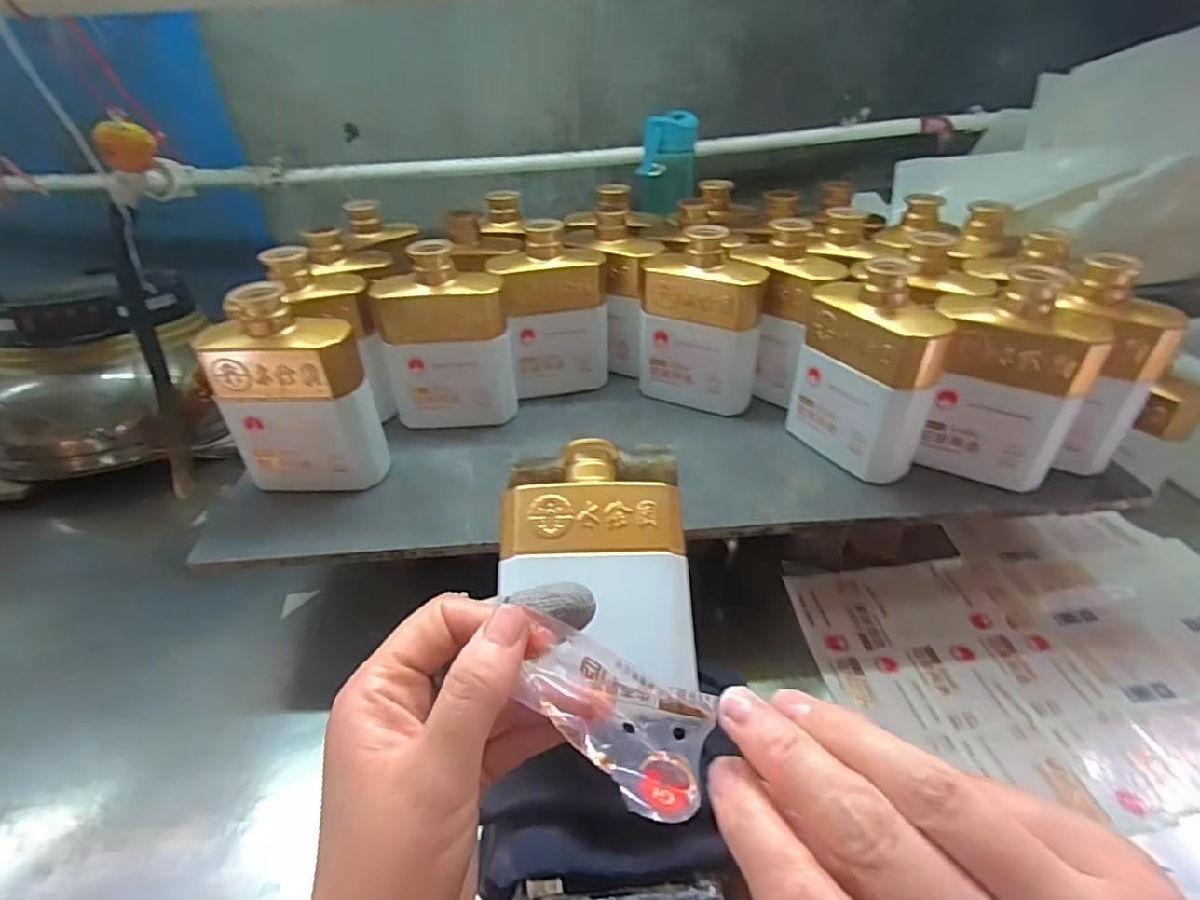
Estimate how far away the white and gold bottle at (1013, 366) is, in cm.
47.2
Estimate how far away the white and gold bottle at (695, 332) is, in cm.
58.4
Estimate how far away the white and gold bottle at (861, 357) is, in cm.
49.1
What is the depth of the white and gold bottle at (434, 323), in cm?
55.0
